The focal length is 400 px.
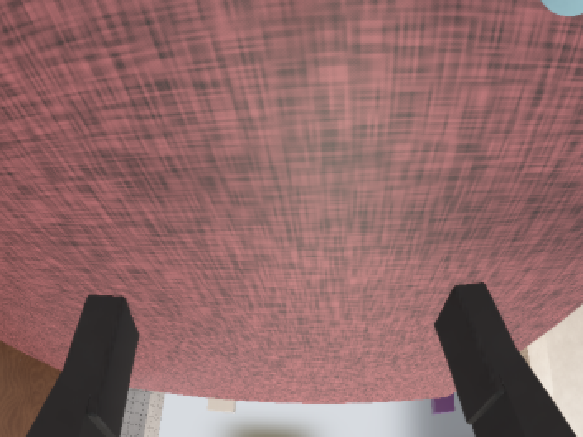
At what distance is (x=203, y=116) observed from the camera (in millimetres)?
130

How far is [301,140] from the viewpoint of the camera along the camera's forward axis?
13.9 centimetres

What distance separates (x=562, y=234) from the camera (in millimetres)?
192

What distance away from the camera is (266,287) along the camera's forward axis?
0.811 ft

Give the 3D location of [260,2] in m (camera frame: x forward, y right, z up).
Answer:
(0.095, -0.007, 0.057)

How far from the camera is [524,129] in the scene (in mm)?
129

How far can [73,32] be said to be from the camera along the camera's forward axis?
99 millimetres

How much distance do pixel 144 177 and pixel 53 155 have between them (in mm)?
42

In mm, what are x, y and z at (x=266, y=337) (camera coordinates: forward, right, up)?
(340, -20, -104)

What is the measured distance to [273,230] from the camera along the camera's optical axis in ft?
0.62

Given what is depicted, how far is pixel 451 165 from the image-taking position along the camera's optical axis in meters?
0.15

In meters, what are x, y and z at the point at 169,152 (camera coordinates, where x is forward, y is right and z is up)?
(0.145, -0.046, 0.025)

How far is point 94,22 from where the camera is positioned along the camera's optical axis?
0.10 metres
